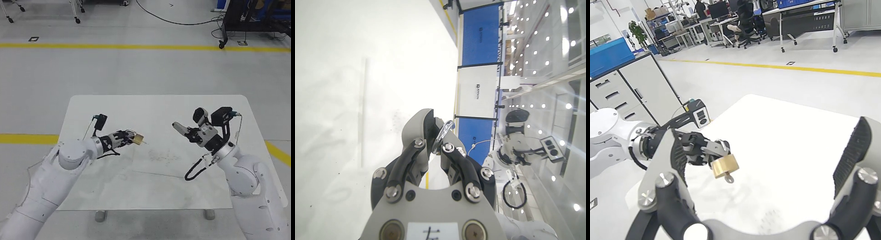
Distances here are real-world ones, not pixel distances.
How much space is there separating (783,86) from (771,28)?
2.58m

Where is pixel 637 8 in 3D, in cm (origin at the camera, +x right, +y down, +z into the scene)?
(-296.0, -337.8, 542.1)

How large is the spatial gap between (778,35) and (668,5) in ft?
14.90

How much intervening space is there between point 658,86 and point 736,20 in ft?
11.92

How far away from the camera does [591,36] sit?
6143mm

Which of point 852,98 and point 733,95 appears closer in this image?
point 852,98

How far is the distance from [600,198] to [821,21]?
3.96 metres

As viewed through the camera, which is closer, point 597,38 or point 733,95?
point 733,95

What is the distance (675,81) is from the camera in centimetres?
449.0

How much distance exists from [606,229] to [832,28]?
3887 millimetres

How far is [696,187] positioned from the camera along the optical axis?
0.51 metres

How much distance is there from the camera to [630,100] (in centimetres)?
239.8

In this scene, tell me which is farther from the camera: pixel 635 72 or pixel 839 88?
pixel 635 72

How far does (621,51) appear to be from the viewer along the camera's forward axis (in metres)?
2.42

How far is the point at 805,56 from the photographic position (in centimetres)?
290.1

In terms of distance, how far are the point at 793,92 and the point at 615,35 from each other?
23.322 feet

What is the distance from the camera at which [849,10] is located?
2.75m

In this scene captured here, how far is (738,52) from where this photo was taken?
4650mm

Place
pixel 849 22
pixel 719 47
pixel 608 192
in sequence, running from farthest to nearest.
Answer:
pixel 719 47, pixel 849 22, pixel 608 192

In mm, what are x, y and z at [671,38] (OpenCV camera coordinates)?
(-2197, -2925, 6410)

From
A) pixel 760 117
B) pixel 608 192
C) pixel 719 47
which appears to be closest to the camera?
pixel 760 117

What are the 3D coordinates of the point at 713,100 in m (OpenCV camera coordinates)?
(-0.316, -0.306, 2.838)

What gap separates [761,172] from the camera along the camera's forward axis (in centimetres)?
45.7
